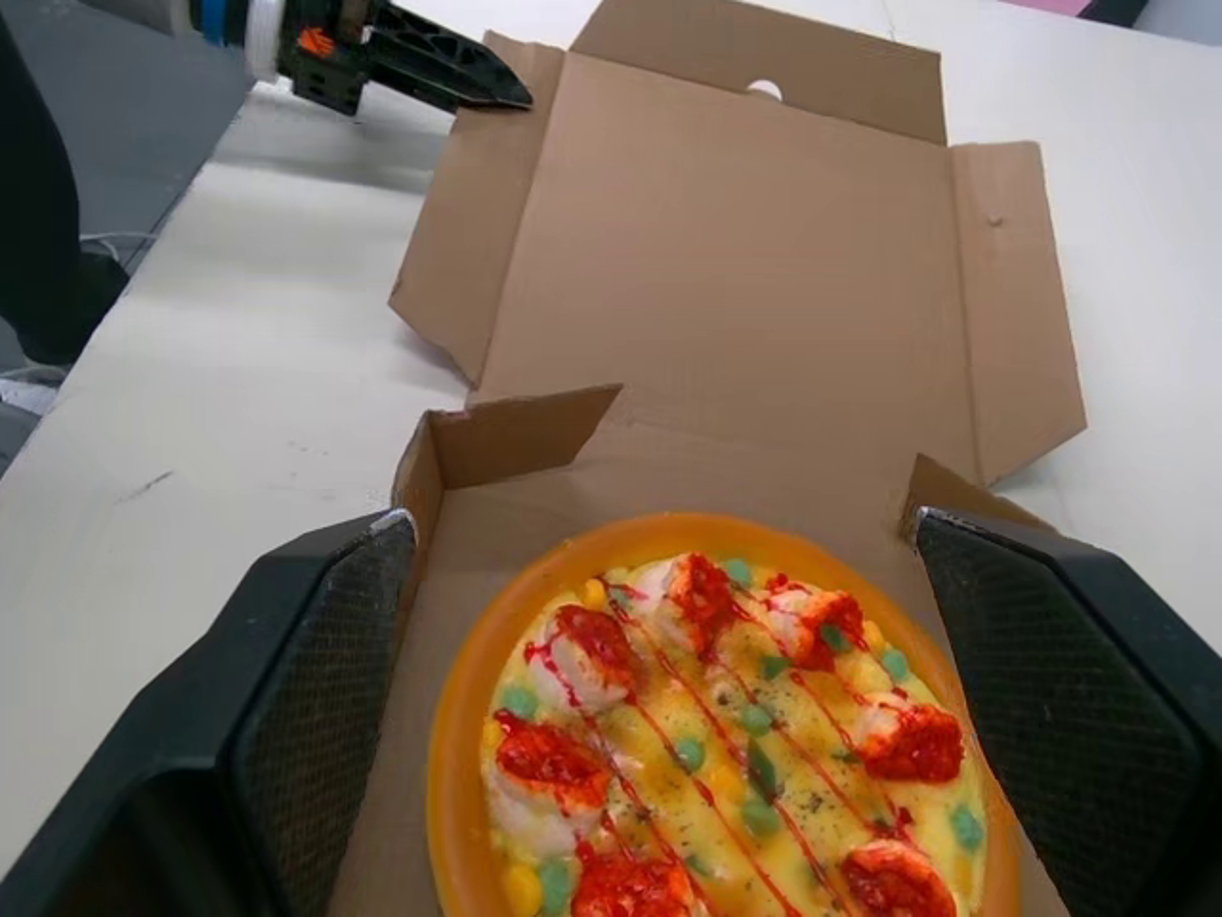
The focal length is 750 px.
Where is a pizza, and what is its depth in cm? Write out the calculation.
Pixel: (711, 744)
Edges: (482, 733), (963, 733)
Size in the image = 963 - 482 = 481 px
True size ~ 14.0 cm
Distance = focal length * true size / size in the image = 750 * 14.0 / 481 = 21.8 cm
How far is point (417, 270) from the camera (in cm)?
28.0
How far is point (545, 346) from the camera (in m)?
0.306
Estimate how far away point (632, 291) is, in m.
0.332
